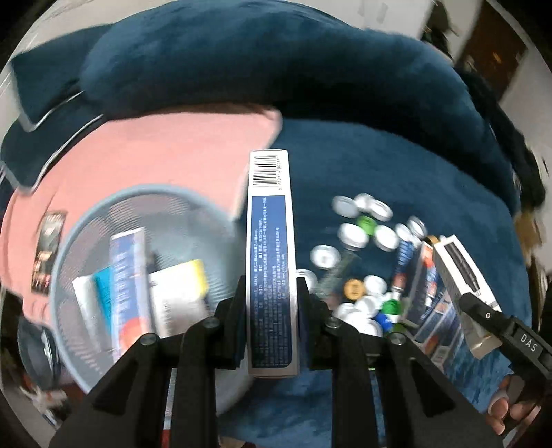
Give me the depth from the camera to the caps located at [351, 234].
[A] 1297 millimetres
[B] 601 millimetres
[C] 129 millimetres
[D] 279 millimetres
[D] 279 millimetres
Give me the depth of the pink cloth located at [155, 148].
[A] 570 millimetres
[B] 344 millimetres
[B] 344 millimetres
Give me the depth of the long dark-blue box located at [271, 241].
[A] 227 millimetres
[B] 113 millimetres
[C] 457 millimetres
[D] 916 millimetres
[B] 113 millimetres
